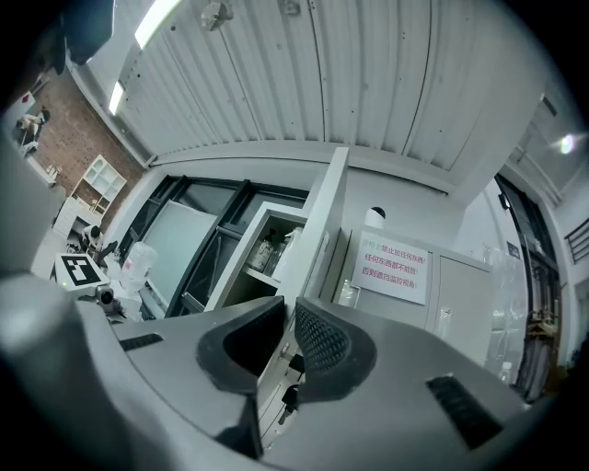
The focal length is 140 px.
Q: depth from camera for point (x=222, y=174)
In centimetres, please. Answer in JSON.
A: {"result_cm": 183.7}
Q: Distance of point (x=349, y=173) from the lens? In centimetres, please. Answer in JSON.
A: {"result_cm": 111.0}
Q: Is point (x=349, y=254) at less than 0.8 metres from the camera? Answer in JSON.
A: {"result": true}
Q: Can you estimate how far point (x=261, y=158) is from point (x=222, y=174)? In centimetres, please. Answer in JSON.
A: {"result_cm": 80.8}
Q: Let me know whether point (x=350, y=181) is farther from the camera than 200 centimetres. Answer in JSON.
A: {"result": false}
